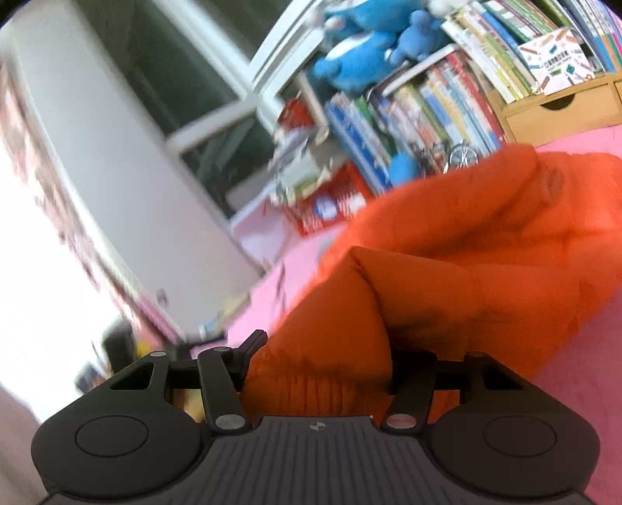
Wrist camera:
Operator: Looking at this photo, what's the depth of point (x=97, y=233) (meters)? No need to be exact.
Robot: 0.69 meters.
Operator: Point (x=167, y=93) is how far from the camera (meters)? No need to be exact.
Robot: 0.85 meters.
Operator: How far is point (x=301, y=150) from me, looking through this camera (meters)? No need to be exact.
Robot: 0.70 meters.
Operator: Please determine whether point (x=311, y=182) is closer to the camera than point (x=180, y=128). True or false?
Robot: True.
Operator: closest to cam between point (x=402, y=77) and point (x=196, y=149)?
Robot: Point (x=402, y=77).
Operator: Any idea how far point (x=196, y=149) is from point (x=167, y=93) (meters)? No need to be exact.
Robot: 0.31 meters.
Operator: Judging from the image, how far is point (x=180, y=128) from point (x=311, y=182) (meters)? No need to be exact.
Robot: 0.56 meters.
